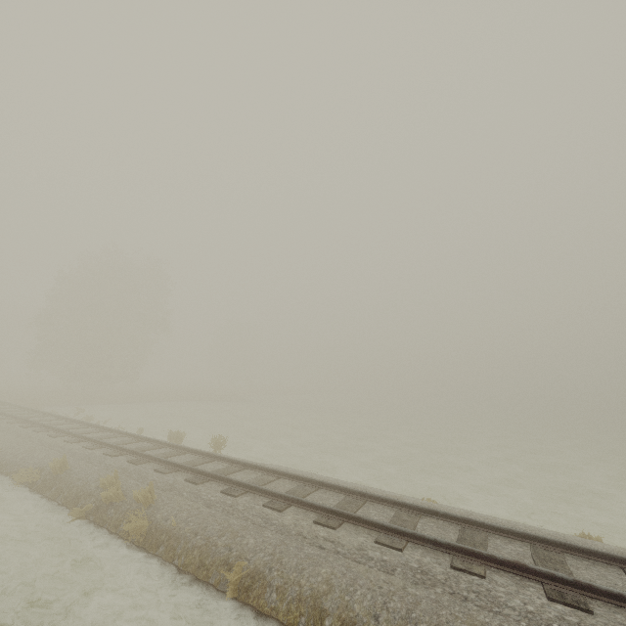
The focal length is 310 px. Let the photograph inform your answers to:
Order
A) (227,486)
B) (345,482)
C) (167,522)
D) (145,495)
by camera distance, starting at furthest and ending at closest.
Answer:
(345,482)
(227,486)
(145,495)
(167,522)

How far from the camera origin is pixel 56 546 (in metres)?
7.56

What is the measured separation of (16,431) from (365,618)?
1650cm

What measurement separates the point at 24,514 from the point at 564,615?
497 inches

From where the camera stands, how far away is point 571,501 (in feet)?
44.1

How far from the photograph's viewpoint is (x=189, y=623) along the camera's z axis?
555cm

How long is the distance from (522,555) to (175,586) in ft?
22.6

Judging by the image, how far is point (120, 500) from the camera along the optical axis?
8.09 metres

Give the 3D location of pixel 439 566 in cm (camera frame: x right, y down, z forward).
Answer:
(229, 459, 566)

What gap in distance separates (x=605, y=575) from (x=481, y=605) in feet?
9.37

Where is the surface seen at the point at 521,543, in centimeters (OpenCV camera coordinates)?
(450, 497, 675)

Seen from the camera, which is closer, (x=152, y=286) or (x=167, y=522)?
(x=167, y=522)

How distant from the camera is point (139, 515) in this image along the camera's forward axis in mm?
7082

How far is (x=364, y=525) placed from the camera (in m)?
6.88

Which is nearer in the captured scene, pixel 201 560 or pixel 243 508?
pixel 201 560

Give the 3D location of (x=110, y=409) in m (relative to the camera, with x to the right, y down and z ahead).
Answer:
(-17.66, 8.38, 27.23)

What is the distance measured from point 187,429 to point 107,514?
15.6 meters

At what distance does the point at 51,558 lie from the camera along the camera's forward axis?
7.18m

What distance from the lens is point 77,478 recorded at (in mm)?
9289

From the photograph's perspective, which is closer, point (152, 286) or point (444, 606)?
point (444, 606)

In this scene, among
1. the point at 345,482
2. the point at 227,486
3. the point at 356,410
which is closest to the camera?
the point at 227,486

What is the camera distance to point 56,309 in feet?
100
